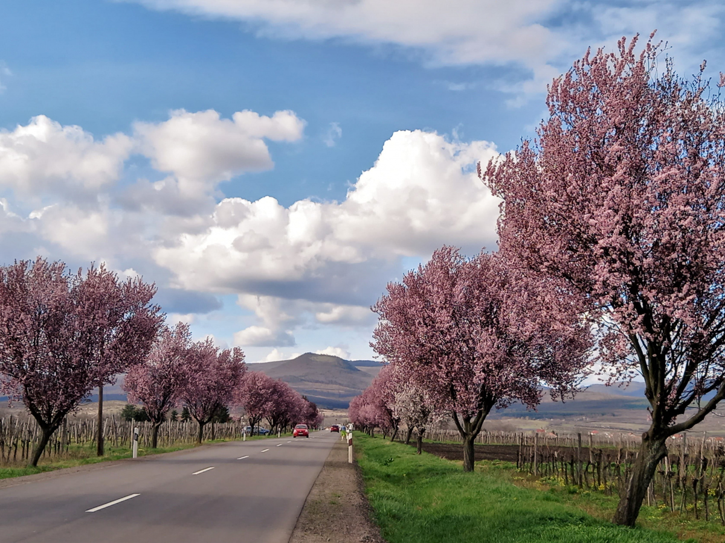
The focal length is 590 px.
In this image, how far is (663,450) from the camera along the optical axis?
12.6 m

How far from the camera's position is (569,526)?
12102 millimetres

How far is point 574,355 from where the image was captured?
79.0 feet

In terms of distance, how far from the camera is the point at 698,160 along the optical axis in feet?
38.2

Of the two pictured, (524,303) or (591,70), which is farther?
(524,303)

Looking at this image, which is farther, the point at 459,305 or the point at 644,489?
the point at 459,305

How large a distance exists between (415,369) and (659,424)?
47.6 ft

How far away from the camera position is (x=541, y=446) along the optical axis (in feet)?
112

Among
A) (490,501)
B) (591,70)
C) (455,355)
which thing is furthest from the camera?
(455,355)

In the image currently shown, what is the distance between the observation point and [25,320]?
25.9 m

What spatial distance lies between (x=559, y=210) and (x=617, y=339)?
2.90 m

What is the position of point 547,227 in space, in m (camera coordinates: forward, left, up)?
(13.02, -4.06, 0.96)

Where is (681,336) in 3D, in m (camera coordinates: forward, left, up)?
(11.42, -6.16, -1.27)

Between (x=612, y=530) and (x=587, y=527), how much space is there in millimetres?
511

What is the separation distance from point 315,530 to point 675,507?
1305 cm

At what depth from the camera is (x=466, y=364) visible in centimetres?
2433

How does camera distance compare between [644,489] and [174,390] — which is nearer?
[644,489]

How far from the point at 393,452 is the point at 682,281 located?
3627cm

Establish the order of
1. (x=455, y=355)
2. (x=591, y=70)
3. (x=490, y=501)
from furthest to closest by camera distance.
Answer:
(x=455, y=355) → (x=490, y=501) → (x=591, y=70)

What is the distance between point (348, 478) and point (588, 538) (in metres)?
12.6

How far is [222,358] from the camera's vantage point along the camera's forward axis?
64.6m

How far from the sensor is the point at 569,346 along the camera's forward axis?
2369 centimetres

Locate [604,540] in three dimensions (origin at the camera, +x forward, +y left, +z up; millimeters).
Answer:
(10938, -4477, -4980)
